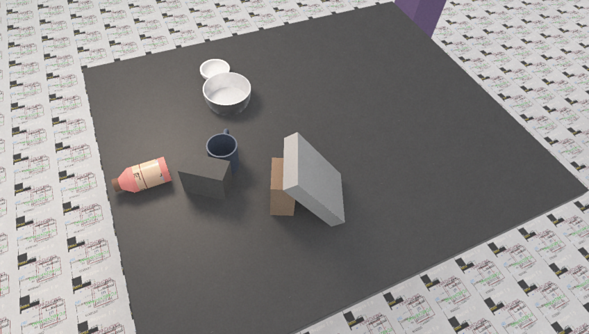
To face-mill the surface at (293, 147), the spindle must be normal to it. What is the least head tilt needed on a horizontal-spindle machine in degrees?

52 degrees

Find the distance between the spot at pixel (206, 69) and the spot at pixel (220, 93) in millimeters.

110 millimetres

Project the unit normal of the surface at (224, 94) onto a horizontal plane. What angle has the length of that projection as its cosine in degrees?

90 degrees

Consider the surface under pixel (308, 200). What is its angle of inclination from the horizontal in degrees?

90 degrees

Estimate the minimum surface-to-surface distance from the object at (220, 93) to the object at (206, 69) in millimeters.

10 millimetres

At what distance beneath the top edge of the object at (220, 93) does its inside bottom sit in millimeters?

45 millimetres

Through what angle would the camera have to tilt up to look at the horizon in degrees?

54 degrees

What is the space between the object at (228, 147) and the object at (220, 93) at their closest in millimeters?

82 millimetres

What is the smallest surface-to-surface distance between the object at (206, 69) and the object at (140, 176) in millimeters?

298 millimetres

